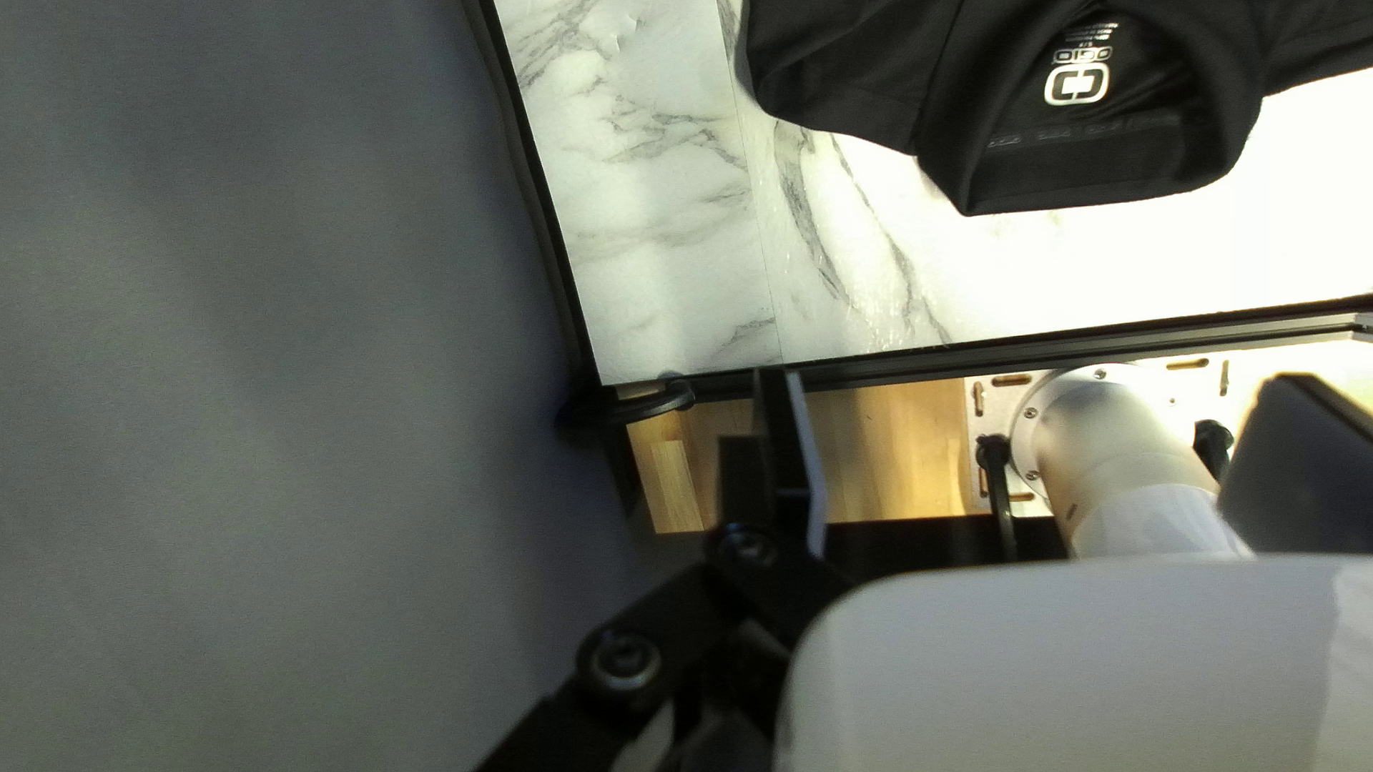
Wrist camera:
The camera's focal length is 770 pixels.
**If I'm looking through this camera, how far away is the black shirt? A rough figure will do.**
49 cm

